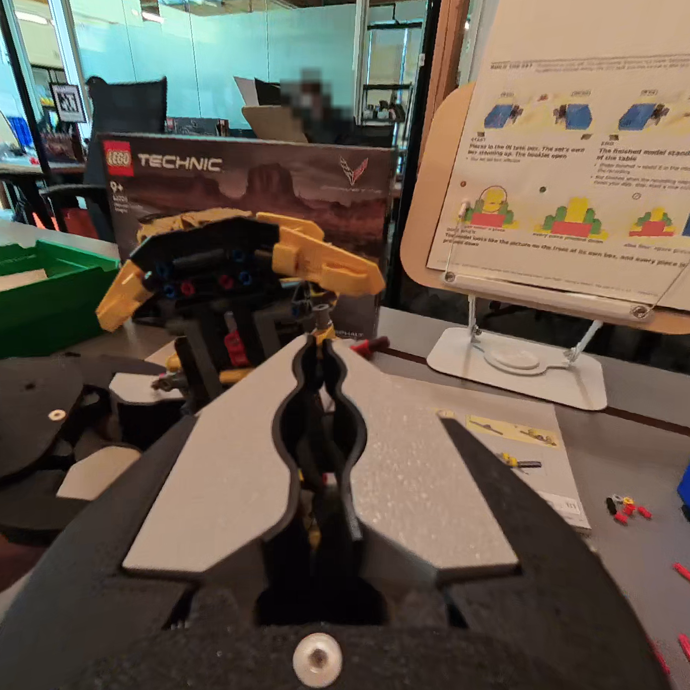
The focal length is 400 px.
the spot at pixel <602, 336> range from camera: 77.1 inches
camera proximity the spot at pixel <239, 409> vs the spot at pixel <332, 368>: the spot at pixel <239, 409>
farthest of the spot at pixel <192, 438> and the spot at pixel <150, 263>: the spot at pixel <150, 263>
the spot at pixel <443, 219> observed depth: 20.3 inches
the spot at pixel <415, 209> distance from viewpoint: 20.9 inches
